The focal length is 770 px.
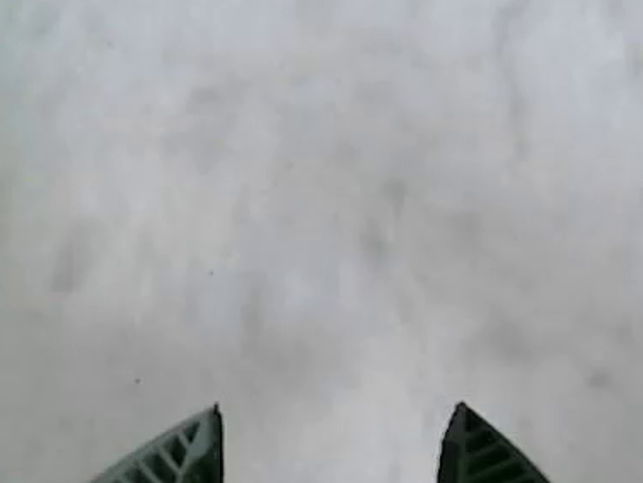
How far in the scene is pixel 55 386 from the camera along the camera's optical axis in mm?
167

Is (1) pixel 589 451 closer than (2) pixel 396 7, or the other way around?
(1) pixel 589 451

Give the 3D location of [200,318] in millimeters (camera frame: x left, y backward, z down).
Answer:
(26, -166, 17)

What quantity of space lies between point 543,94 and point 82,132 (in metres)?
0.102

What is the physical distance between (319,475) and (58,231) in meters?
0.080

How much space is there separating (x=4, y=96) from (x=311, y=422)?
10.5 centimetres

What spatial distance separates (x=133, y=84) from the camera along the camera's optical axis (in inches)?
7.02

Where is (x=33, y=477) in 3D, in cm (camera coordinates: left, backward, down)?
(6.3, -16.3, 5.2)

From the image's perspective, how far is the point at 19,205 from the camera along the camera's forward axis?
0.176 m

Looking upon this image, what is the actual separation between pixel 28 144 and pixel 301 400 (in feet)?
0.286

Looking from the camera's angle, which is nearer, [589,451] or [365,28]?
[589,451]

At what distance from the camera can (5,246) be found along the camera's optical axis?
17.4cm

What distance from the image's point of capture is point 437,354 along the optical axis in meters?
0.160

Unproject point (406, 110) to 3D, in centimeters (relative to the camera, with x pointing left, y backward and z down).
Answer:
(-1.8, -17.1, -2.8)

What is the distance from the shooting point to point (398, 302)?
0.163m

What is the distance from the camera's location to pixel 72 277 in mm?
171

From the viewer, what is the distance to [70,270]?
17.1 cm

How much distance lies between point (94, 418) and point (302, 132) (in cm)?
7.8

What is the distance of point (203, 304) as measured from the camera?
0.167m

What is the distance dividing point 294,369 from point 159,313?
33 millimetres
